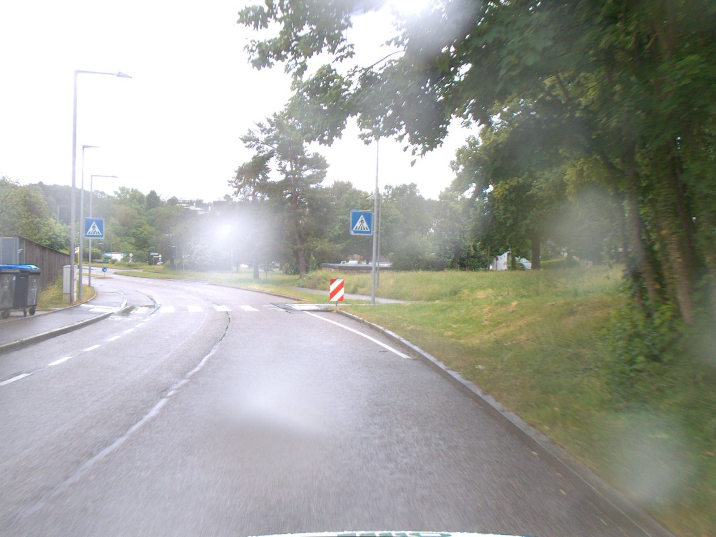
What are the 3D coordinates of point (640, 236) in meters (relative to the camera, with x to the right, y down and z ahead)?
(3.87, -0.43, 9.91)

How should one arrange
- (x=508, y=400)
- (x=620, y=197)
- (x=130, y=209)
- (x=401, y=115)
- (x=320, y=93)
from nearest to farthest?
(x=508, y=400)
(x=620, y=197)
(x=401, y=115)
(x=320, y=93)
(x=130, y=209)

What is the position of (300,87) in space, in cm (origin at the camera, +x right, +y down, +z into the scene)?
(-98, -293, 1228)

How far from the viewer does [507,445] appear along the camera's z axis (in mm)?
6410

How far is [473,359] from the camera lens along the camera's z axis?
35.2ft

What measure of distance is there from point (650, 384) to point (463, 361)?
3371 millimetres

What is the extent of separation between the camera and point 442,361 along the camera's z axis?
11.1 m

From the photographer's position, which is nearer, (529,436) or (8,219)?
(529,436)

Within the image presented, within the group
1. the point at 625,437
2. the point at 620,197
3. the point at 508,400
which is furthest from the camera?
the point at 620,197

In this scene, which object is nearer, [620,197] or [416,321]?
[620,197]

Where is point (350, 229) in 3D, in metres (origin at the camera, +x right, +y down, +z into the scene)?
(-0.25, -1.28, 24.96)

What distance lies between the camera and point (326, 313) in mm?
25918

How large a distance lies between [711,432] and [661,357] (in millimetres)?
2987

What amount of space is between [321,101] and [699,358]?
7.02m

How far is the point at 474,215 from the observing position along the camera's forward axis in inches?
1926

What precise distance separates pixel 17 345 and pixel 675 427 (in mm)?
11907

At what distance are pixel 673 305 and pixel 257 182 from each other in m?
72.8

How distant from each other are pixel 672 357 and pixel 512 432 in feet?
9.24

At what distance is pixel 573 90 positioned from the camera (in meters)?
9.42

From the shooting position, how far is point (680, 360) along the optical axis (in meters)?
8.20

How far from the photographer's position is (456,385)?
935cm

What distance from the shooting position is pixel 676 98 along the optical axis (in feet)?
26.8

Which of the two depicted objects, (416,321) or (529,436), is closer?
(529,436)
